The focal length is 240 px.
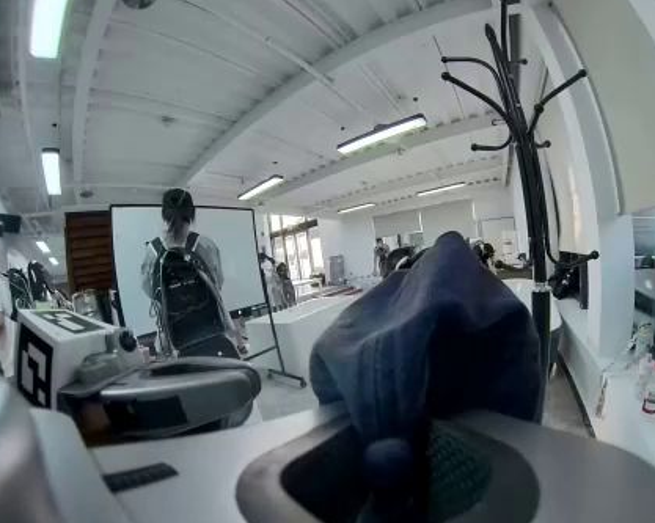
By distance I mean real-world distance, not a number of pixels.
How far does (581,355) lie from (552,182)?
1998 mm

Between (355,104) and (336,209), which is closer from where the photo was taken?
(355,104)

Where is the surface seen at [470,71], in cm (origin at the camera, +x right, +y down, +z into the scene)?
(134.5, -205.9, 184.7)

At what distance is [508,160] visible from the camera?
133.91 inches

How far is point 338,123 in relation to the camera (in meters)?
3.022

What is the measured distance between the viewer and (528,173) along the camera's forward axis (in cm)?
43.9

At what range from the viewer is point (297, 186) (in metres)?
4.732

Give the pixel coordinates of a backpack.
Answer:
[189,302]

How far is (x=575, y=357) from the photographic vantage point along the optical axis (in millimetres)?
967

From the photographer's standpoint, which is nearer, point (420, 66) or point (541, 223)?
point (541, 223)

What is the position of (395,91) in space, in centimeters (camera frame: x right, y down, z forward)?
(66.4, -195.5, 235.4)

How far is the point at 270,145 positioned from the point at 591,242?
383.3cm

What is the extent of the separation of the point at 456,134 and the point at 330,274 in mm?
3240

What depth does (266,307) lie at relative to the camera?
7.734 feet

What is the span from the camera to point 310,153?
3.842m

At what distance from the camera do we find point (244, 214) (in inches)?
91.85

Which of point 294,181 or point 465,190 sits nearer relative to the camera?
point 465,190

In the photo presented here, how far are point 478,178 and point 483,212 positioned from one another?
0.698 m

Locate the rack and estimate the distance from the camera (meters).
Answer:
(530,184), 0.439 meters

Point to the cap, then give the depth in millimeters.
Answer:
(426, 332), 79 millimeters
